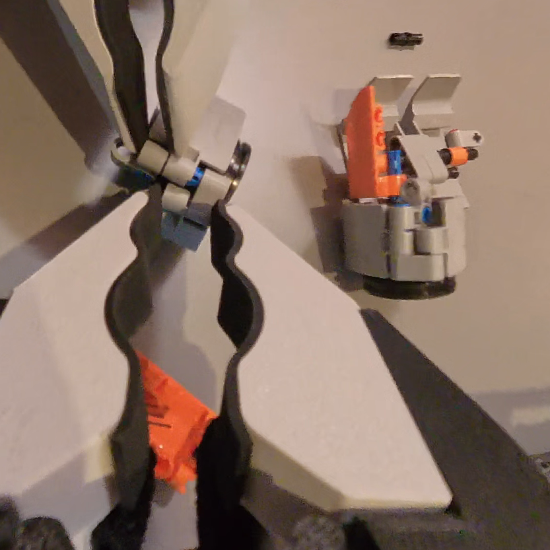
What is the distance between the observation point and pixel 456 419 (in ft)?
0.263

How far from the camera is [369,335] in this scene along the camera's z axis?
9.3 cm

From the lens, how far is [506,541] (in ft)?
0.218

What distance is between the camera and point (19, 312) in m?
0.084

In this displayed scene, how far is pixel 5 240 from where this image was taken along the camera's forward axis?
151 mm

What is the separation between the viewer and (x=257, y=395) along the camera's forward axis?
7.8 cm

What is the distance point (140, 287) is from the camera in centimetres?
10.2

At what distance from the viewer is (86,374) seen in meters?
0.076
